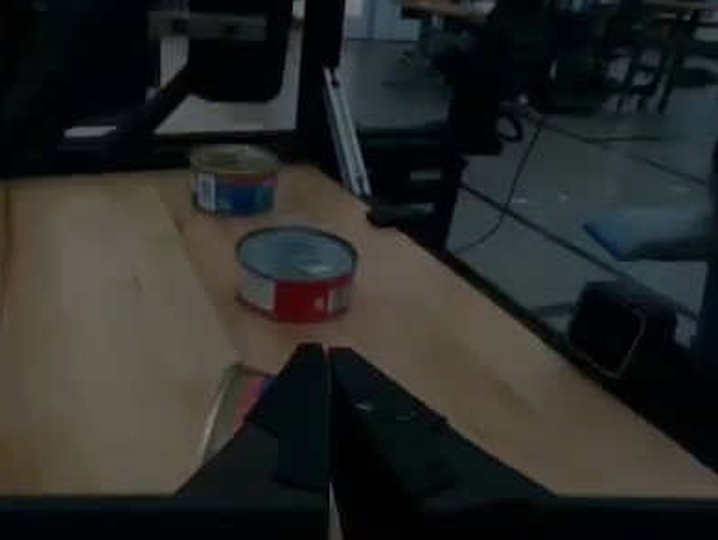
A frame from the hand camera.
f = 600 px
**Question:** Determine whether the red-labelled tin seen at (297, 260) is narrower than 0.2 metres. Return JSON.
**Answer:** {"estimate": true}

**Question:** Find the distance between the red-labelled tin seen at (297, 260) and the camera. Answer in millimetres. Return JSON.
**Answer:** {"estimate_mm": 401}

